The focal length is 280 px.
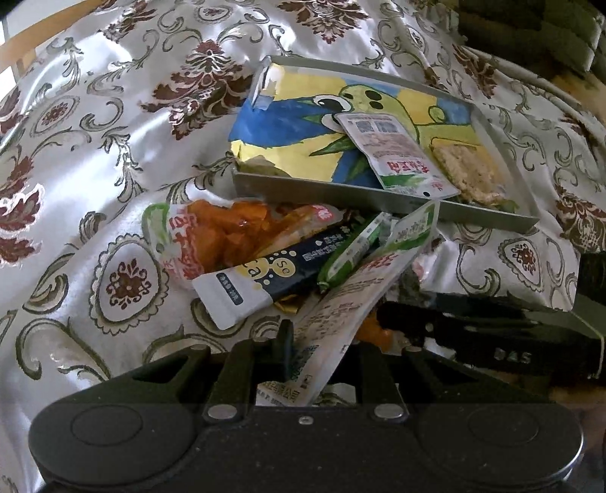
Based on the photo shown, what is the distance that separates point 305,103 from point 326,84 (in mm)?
63

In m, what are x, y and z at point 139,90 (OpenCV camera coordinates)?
(-0.231, -0.237, 0.290)

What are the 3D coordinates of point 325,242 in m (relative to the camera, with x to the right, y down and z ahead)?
(0.015, -0.015, 0.217)

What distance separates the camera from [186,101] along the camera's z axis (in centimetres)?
27.4

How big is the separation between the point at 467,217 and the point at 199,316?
26.8 cm

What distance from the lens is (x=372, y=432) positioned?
0.167 ft

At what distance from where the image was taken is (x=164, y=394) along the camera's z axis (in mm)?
61

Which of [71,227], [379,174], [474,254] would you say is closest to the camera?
[71,227]

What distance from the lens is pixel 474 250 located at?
0.825 ft

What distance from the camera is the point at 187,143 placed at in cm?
27.3

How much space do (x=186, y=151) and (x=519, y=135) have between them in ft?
1.762

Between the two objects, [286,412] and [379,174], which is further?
[379,174]

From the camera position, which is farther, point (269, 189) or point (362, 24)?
point (362, 24)

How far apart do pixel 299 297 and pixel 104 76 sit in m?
0.423

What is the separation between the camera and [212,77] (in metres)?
0.308

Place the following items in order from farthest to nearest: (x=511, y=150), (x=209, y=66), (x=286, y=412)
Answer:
(x=511, y=150) → (x=209, y=66) → (x=286, y=412)

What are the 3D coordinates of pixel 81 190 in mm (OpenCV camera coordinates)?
(-198, -63, 186)

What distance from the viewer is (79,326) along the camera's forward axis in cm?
13.7

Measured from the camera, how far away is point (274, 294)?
0.184 metres

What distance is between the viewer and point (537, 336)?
10.6cm

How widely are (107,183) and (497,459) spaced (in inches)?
11.93

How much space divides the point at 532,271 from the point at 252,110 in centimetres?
34.8

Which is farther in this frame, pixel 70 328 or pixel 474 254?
pixel 474 254
